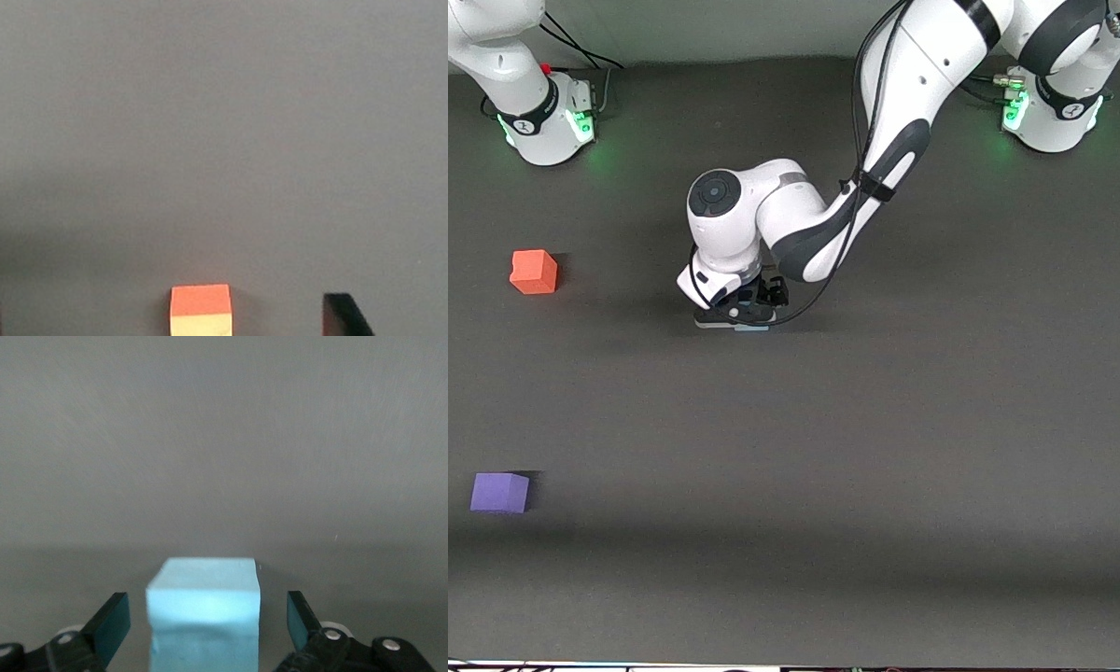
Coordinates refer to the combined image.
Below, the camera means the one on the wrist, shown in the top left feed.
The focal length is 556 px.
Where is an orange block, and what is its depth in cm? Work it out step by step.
Location: (202, 326)
Edges: (169, 330), (232, 328)
Size in the image = sqrt((232 - 169)^2 + (330 - 328)^2) = 63 px
True size ≈ 6.2 cm
Distance = focal length * true size / size in the image = 556 * 6.2 / 63 = 54.7 cm
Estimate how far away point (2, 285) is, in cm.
60.2
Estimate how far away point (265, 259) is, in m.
0.593
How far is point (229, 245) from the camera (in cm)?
59.0
